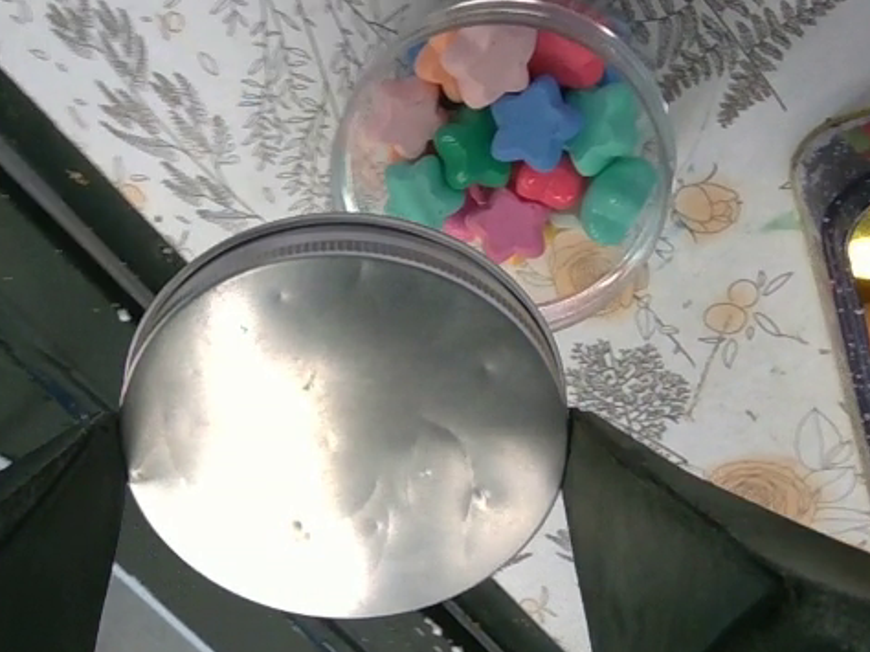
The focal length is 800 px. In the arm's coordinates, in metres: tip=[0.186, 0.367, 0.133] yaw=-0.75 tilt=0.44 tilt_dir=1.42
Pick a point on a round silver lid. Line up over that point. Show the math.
Round silver lid: pixel (345, 414)
Going straight down, the gripper lands at: (342, 429)
Error right in the image ~ 0.003 m
Error up in the image ~ 0.011 m
Image right, in the arm's axes = (cos(yaw), sin(yaw)) = (cos(-0.75), sin(-0.75)) = (0.732, -0.682)
Image up, in the arm's axes = (-sin(yaw), cos(yaw)) = (0.682, 0.732)
Move = error right * image right + error up * image up = 0.003 * (0.732, -0.682) + 0.011 * (0.682, 0.732) = (0.010, 0.006) m
Target = tip + move = (0.186, 0.367) + (0.010, 0.006) = (0.196, 0.373) m
Distance to move = sqrt(0.010**2 + 0.006**2) = 0.012 m
Already lined up (within 0.02 m)? 0.012 < 0.02, so yes
